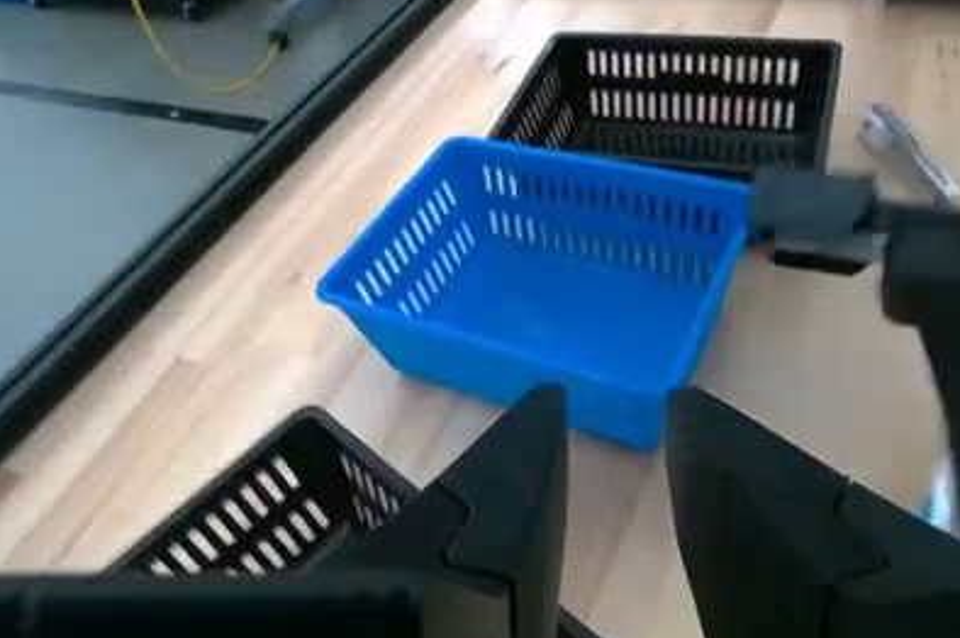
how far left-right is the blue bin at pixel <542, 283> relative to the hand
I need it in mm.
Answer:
left by 14mm
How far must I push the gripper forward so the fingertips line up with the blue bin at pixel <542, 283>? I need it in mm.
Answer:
257mm
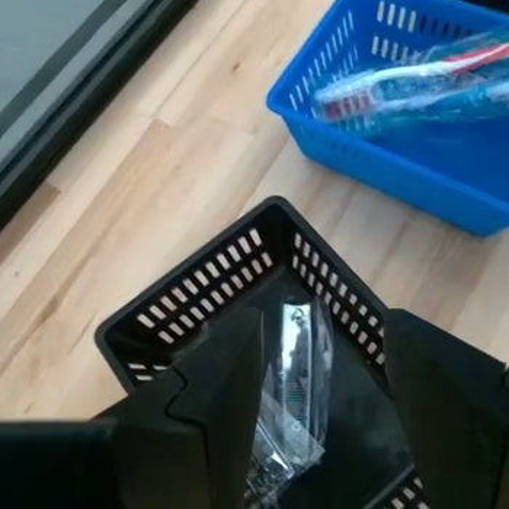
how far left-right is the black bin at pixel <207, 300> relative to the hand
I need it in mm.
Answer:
left by 51mm
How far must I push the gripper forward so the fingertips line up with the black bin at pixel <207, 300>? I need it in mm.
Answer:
131mm
